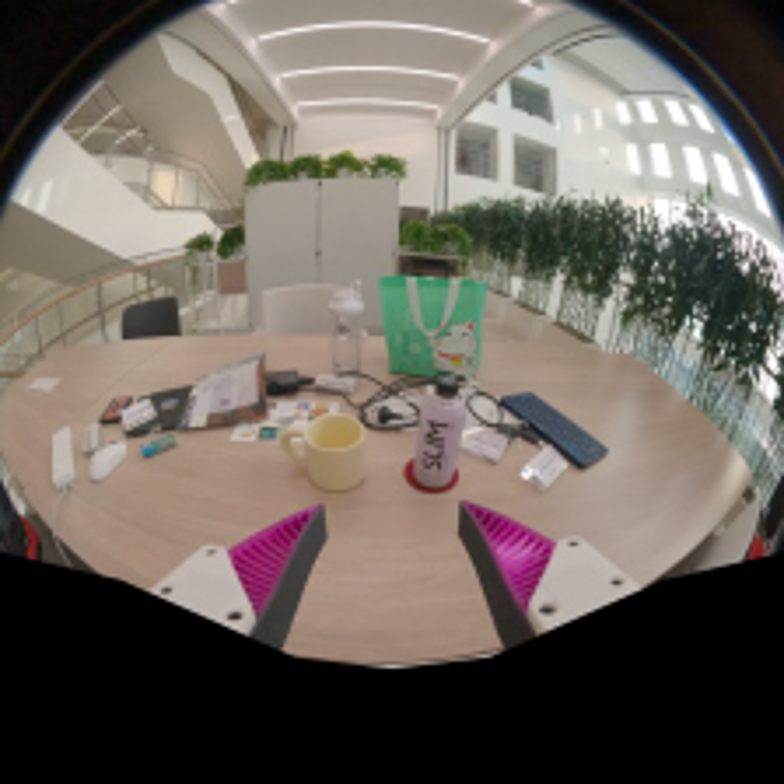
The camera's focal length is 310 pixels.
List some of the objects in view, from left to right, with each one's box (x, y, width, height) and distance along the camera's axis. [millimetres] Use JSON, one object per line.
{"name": "black chair", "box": [122, 298, 60, 42], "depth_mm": 1294}
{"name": "white chair", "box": [259, 284, 81, 48], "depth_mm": 1130}
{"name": "black power adapter", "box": [266, 371, 49, 25], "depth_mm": 682}
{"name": "yellow mug", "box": [280, 413, 84, 77], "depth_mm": 431}
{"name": "clear plastic bottle", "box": [329, 280, 35, 94], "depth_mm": 737}
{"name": "black cable", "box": [332, 371, 102, 59], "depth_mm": 665}
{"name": "green tote bag", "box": [378, 276, 108, 102], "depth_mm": 744}
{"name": "white water bottle", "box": [413, 374, 53, 116], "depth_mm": 412}
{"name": "black cable", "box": [466, 388, 76, 56], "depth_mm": 610}
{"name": "dark blue keyboard", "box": [500, 392, 109, 77], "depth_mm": 582}

